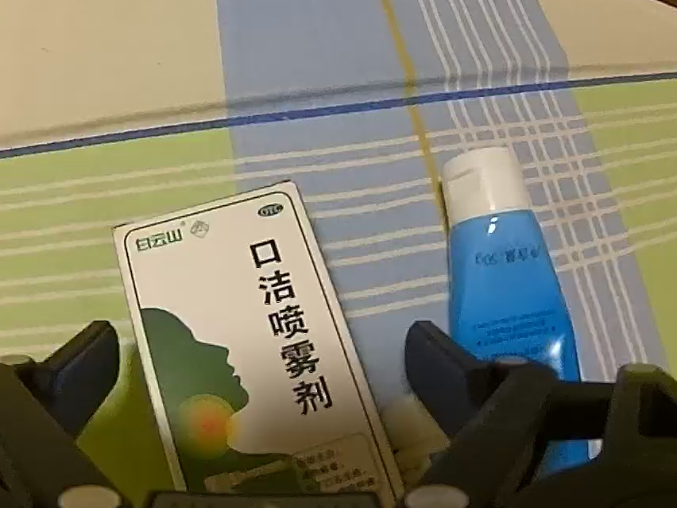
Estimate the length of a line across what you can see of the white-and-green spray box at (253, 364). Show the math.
Physical size ≈ 5.5 cm
Endpoints: (148, 393), (351, 339)
Size in the image = √((351 − 148)² + (393 − 339)²) = 210 px
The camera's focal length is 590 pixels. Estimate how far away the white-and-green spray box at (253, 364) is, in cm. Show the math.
Distance = focal length × physical size / size in the image = 590 × 5.5 / 210 = 15.5 cm
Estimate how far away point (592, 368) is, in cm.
17.8
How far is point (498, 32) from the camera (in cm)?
23.6
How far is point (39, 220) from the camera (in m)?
0.20
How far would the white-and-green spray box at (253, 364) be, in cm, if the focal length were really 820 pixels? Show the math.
Distance = focal length × physical size / size in the image = 820 × 5.5 / 210 = 21.5 cm
